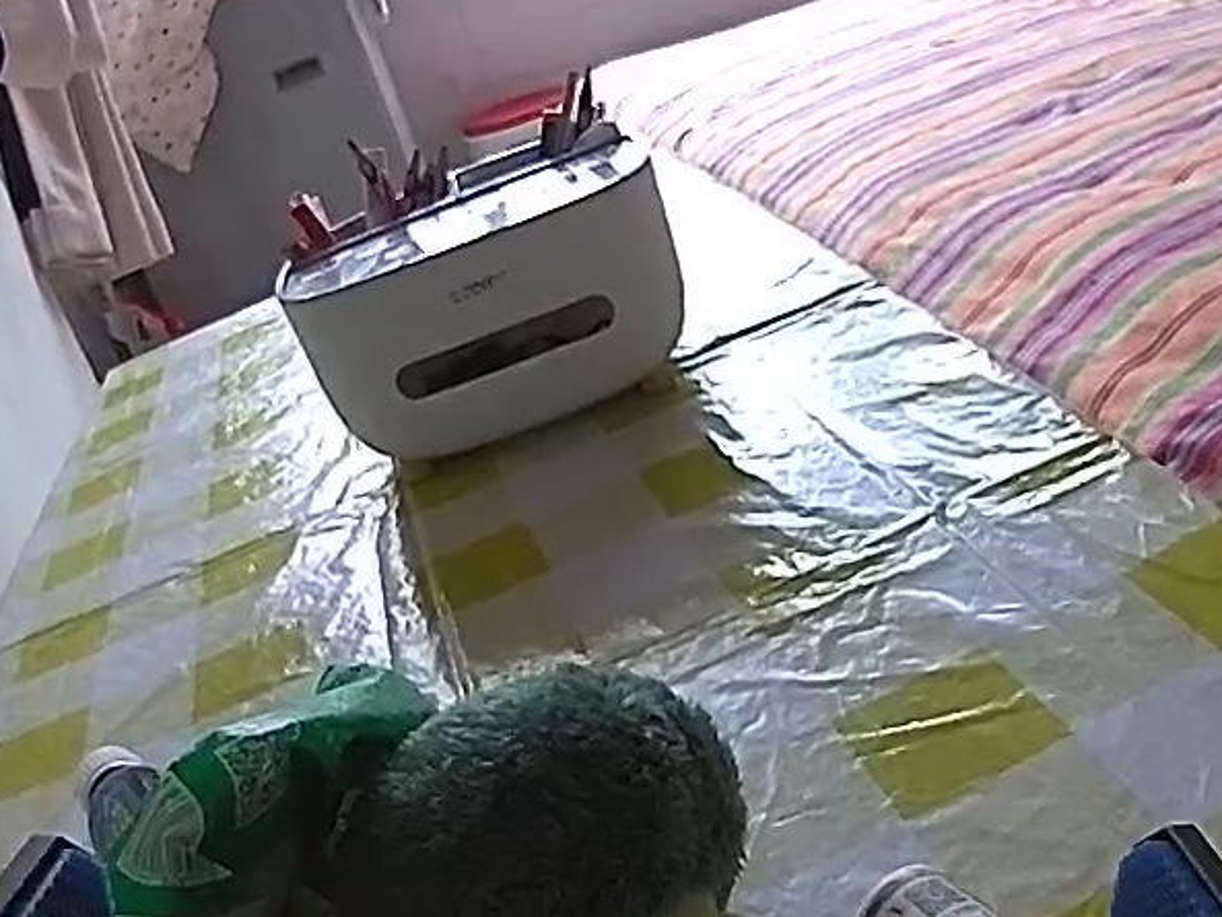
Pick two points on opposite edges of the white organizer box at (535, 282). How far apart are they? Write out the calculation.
True size ≈ 19.5 cm
Endpoints: (325, 401), (665, 210)
Size in pixels = √((665 - 325)² + (401 - 210)²) = 390 px
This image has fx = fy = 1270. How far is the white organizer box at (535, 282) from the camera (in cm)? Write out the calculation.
Depth = focal length × true size / size in pixels = 1270 × 19.5 / 390 = 63.5 cm
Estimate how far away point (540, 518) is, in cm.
58.5
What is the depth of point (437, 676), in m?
0.493
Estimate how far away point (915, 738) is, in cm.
37.3
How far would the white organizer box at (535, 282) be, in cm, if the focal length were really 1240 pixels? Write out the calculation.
Depth = focal length × true size / size in pixels = 1240 × 19.5 / 390 = 62.0 cm
